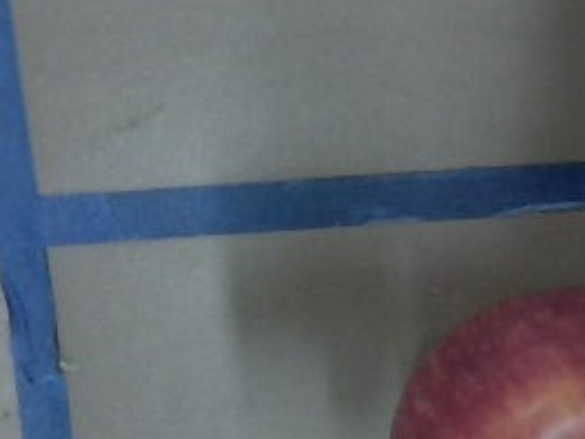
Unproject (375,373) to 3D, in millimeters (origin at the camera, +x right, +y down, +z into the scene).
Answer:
(16, 30, 203)

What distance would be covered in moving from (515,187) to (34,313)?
0.10 meters

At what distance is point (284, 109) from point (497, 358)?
0.06 m

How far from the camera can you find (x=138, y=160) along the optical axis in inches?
7.88

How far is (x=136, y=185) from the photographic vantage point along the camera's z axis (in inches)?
7.92

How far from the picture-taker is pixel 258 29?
0.632ft

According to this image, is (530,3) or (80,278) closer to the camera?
(530,3)

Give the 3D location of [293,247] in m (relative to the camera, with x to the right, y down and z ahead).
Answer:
(0.000, 0.005, 0.200)

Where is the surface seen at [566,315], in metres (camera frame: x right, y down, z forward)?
(0.046, 0.017, 0.171)

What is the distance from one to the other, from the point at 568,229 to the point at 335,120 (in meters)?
0.05

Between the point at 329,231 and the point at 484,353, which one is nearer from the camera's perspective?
the point at 484,353

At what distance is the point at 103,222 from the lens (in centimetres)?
20.3

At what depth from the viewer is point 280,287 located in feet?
0.66

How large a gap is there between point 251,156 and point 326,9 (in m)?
0.03

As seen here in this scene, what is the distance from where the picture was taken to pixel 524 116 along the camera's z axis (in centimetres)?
18.9

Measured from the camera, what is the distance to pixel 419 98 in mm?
191

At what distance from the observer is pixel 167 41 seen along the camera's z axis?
0.20 metres

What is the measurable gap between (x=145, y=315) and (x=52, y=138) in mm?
38

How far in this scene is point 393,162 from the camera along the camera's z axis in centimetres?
19.4
